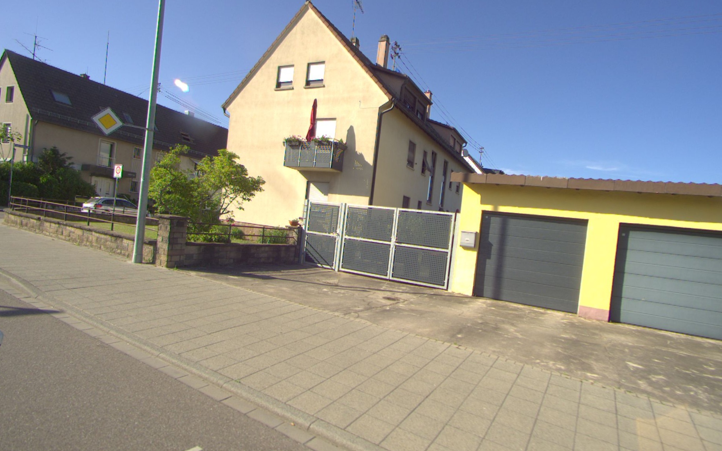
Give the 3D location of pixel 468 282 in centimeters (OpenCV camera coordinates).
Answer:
(275, 140, 979)

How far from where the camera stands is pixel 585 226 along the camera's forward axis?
8799 mm

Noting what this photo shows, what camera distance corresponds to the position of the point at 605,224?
849 centimetres

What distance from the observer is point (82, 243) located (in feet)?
34.4

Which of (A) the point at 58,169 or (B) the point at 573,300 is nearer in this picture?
(B) the point at 573,300

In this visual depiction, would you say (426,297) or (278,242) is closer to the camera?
(426,297)

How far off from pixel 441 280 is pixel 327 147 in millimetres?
9377

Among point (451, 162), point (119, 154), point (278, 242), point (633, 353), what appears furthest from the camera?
point (119, 154)

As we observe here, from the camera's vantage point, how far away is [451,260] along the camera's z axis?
10.9 meters

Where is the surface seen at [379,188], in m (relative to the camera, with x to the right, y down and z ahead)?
(0.83, -1.55, 17.11)

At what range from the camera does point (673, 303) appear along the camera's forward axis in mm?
7985

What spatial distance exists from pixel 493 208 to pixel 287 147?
1049 cm

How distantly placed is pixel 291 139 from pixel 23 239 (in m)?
9.56

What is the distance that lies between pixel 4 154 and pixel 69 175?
6.10 m

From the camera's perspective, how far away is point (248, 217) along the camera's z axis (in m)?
19.4

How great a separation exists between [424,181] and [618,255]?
14.2m

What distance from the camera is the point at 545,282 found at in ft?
30.0

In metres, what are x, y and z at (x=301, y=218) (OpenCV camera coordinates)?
(-2.23, -0.25, 14.46)

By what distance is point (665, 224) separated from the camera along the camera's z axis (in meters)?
8.01

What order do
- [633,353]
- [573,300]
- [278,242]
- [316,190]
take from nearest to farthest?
[633,353] < [573,300] < [278,242] < [316,190]

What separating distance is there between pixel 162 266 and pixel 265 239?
12.8 ft

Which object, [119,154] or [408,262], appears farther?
[119,154]

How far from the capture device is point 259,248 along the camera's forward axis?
10.9 metres
